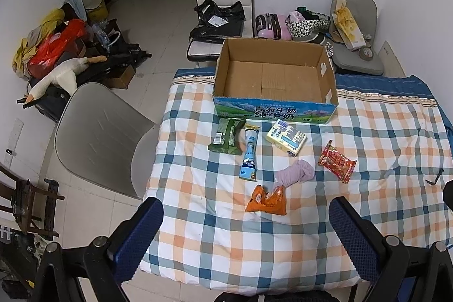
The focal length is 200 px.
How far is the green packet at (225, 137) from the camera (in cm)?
53.5
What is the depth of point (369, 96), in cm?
60.4
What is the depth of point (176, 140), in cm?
54.7
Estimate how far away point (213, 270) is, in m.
0.386
